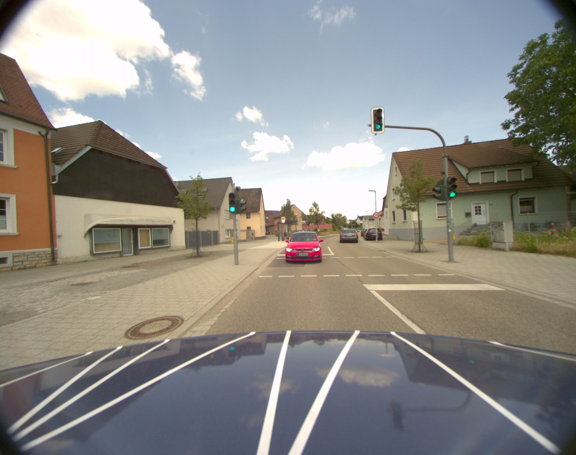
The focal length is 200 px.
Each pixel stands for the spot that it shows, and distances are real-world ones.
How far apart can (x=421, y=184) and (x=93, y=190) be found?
1971 cm

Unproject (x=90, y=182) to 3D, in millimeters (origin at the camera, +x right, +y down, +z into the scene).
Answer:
(-12675, -3012, 12904)

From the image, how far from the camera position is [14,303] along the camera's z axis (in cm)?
516

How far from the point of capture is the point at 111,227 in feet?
45.4

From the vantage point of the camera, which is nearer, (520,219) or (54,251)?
(54,251)

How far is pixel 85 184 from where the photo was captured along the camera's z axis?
12617mm

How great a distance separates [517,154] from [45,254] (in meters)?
35.3

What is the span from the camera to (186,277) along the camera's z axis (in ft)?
24.0

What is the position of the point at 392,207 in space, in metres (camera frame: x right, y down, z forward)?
(12.90, -2.76, 25.24)

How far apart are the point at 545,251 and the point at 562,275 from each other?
4143mm

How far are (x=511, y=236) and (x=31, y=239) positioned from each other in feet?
80.6

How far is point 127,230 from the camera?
15075 mm

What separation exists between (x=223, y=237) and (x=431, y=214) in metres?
22.5

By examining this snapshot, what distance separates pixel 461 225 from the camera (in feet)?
59.4

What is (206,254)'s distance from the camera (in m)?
15.1

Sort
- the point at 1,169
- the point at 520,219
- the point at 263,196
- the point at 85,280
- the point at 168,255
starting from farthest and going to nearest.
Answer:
the point at 263,196 > the point at 520,219 > the point at 168,255 > the point at 1,169 > the point at 85,280

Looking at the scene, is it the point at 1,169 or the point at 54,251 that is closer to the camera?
the point at 1,169

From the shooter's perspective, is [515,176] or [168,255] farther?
[515,176]

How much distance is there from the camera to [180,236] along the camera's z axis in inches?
754

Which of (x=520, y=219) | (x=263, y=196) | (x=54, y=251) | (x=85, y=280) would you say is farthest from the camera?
(x=263, y=196)

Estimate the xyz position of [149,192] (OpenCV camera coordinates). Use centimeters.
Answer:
(-1134, -307, 1647)

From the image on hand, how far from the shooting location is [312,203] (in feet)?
155

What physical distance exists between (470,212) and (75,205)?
29.5 m
